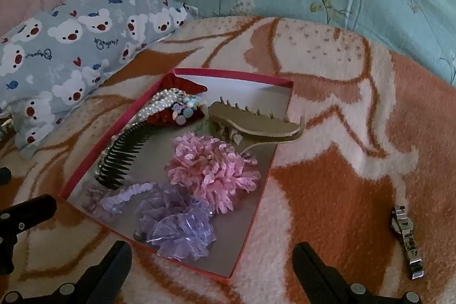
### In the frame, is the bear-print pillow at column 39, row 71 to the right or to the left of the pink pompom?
Left

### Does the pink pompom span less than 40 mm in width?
No

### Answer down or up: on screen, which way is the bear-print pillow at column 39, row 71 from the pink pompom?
Up

